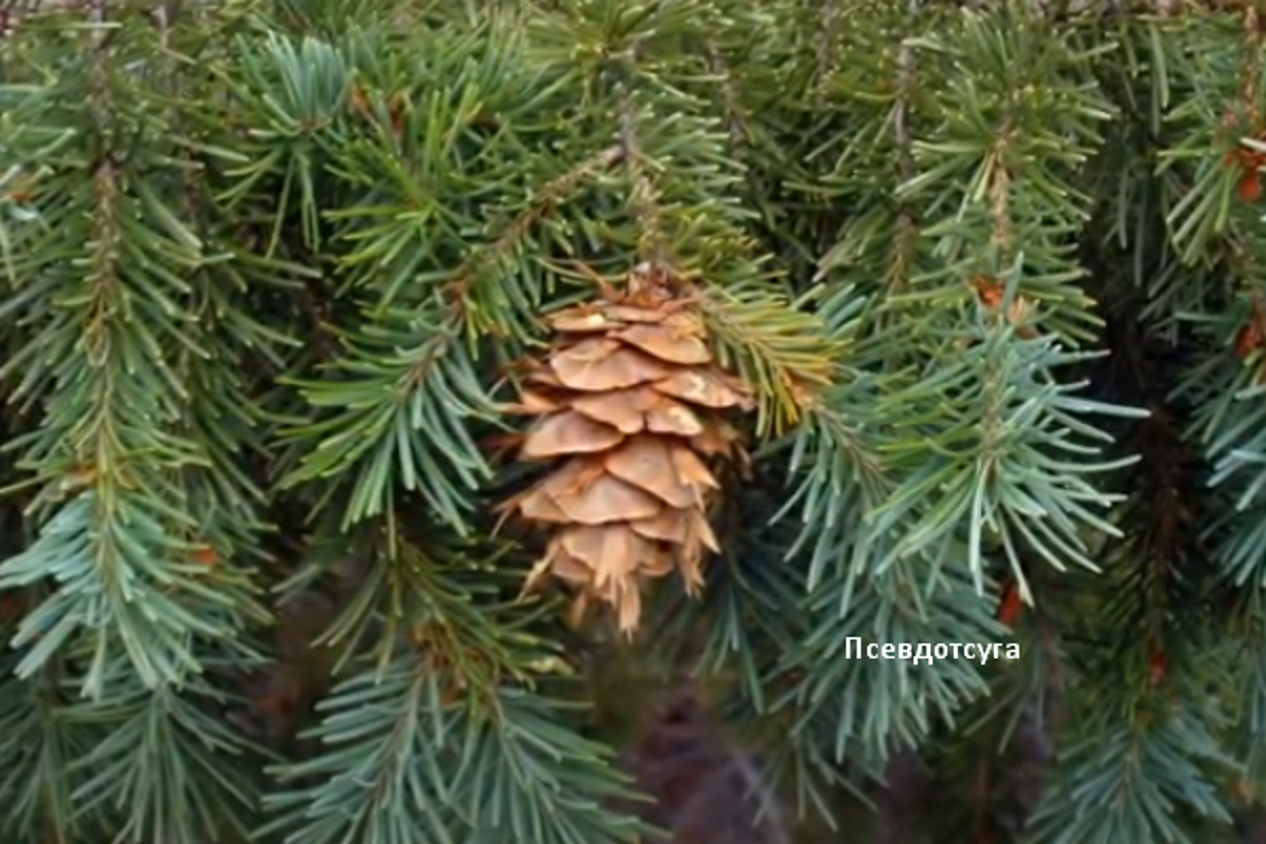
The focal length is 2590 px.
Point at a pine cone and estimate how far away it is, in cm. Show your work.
Pixel: (625, 444)
Endpoints: (621, 625), (646, 266)
Span in pixels = sqrt((646 - 621)^2 + (625 - 266)^2) = 360 px
Actual span: about 6.4 cm
Distance = focal length * actual span / span in pixels = 2590 * 6.4 / 360 = 46.0 cm
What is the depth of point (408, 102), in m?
0.478
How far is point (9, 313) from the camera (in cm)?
47.5
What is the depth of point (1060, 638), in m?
0.590
